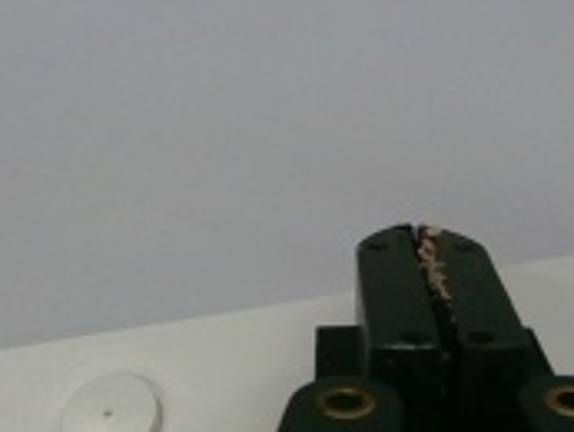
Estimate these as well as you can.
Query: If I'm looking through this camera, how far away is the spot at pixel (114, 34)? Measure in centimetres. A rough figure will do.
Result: approx. 24 cm
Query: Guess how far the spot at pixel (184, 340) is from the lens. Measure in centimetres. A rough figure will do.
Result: approx. 11 cm
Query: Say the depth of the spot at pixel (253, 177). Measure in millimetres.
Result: approx. 188 mm
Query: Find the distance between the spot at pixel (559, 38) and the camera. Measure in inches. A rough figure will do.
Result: approx. 9 in
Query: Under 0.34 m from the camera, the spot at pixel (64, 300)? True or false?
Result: true
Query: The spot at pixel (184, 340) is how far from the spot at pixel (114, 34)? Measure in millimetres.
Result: approx. 152 mm
